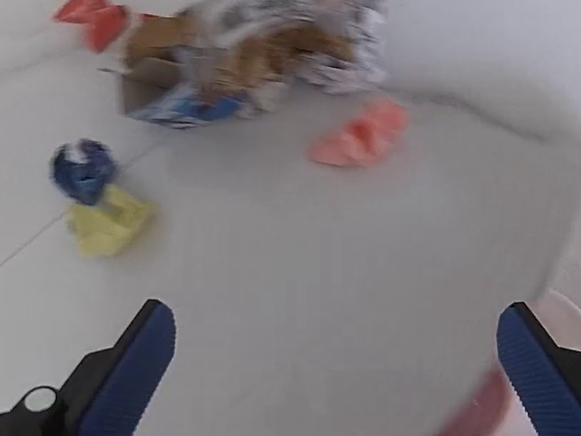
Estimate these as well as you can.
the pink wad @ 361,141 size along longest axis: 2 in
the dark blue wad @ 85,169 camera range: 9 in
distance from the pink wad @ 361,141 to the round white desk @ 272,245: 3 in
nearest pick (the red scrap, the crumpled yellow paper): the crumpled yellow paper
